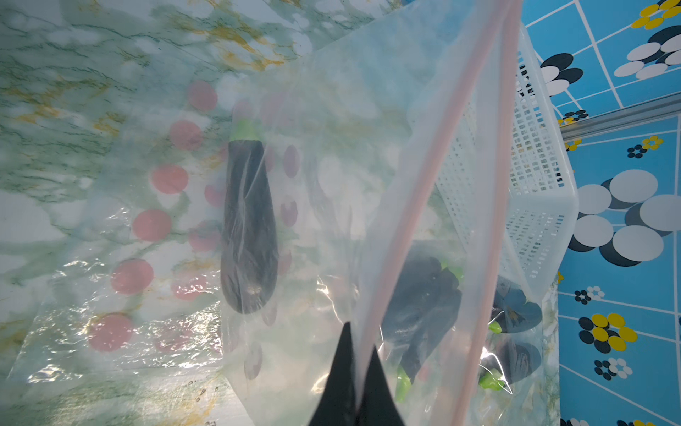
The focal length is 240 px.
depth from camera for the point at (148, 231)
0.208 m
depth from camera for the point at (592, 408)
0.572 m
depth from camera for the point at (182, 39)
0.233 m
